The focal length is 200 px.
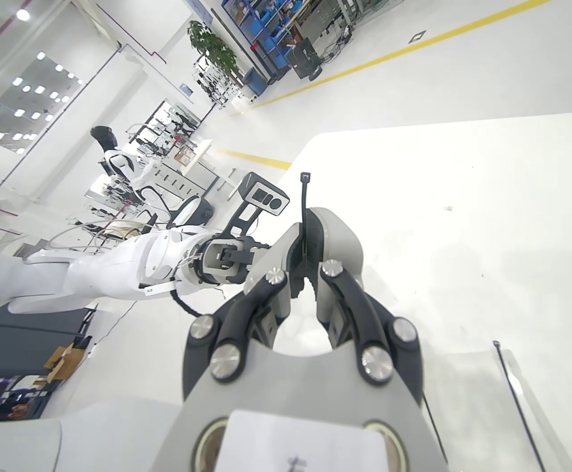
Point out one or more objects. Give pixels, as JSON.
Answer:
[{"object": "zip tie", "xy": [304, 191]}]

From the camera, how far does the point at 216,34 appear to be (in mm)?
4000

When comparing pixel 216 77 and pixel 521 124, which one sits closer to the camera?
pixel 521 124

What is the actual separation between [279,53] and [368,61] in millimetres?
2373

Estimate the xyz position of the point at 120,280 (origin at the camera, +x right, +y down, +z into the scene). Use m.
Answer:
(-0.276, 0.089, 0.301)

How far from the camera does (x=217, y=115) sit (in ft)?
18.114

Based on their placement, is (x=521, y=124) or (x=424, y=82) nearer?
(x=521, y=124)

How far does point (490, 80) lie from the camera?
1.179 meters

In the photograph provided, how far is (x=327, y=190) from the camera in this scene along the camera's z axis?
504mm

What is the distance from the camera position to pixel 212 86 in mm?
5124

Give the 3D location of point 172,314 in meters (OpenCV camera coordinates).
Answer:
(-1.433, 1.031, 2.179)

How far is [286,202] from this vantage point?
29.3 centimetres

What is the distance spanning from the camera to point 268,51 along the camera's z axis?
153.09 inches

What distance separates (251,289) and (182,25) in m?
7.161

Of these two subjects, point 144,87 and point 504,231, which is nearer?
point 504,231

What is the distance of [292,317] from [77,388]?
430.8 centimetres

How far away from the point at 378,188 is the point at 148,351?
2.832 meters

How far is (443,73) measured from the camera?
1.449 metres
